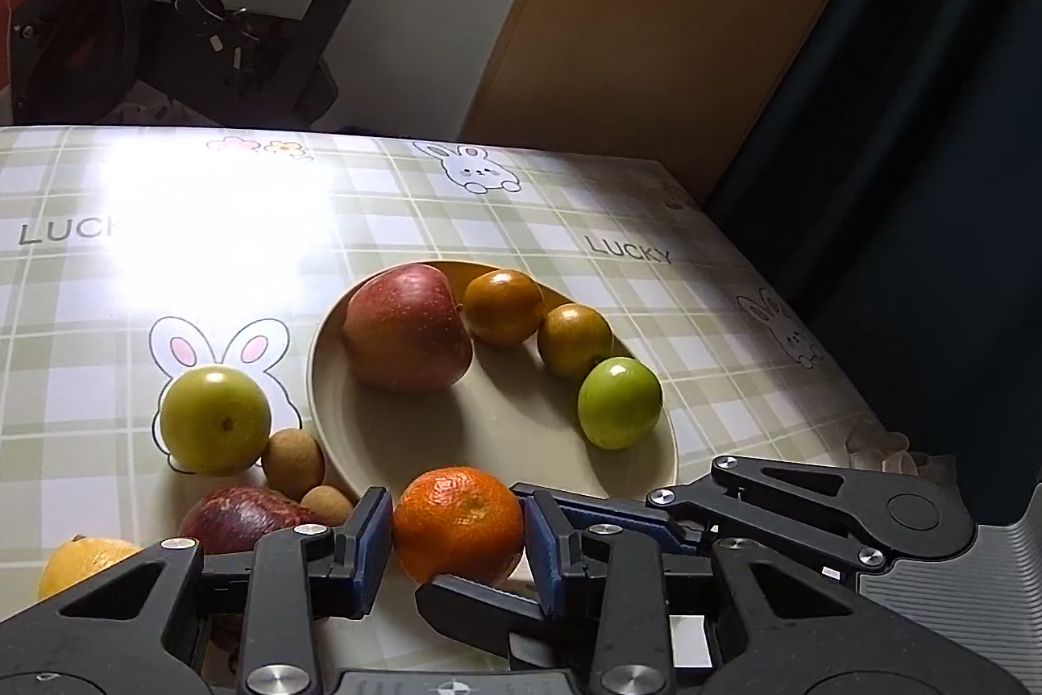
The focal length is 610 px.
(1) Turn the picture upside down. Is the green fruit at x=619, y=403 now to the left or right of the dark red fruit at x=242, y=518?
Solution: left
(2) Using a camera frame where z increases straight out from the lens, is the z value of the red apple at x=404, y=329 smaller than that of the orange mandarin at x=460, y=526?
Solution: no
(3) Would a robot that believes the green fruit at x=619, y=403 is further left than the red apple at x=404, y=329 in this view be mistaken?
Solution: yes
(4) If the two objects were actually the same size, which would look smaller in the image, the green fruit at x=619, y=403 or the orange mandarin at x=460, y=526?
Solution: the green fruit
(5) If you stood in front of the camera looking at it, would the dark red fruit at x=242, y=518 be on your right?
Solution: yes
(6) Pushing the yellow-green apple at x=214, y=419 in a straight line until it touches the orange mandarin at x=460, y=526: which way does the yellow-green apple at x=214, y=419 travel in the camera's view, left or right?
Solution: right
